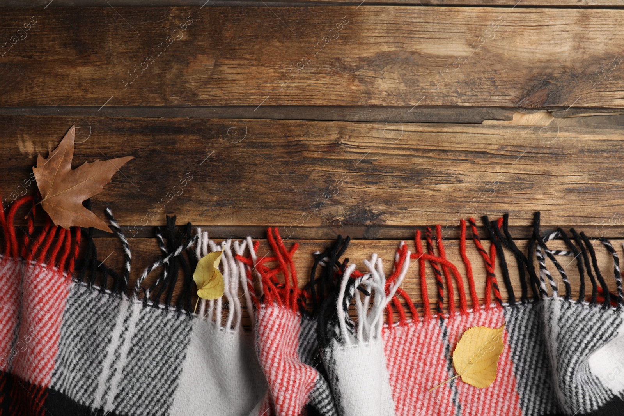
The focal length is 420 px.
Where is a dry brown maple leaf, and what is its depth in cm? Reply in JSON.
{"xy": [72, 184], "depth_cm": 47.1}
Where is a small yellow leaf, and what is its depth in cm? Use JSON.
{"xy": [479, 355], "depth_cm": 45.9}
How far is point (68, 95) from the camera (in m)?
0.48
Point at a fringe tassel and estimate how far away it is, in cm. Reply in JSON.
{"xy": [170, 268], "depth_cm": 46.9}
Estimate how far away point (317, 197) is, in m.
0.48
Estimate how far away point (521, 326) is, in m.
0.47
